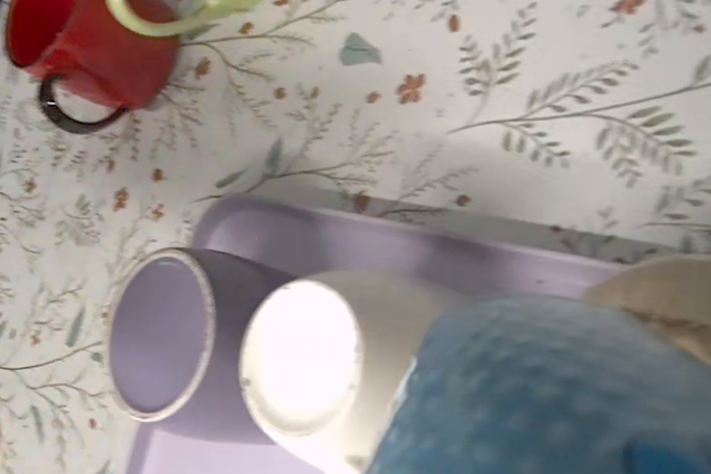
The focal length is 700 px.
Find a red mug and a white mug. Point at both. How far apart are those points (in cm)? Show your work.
Red mug: pixel (70, 44), depth ≈ 43.3 cm
White mug: pixel (334, 334), depth ≈ 23.3 cm
Offset in the image plane ≈ 21.8 cm
Depth offset = 43.3 - 23.3 = 20.0 cm
Distance = √(offset in the image plane² + depth offset²) = √(21.8² + 20.0²) = 29.6 cm
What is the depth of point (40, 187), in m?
0.575
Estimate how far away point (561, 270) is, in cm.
29.0
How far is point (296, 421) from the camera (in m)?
0.236
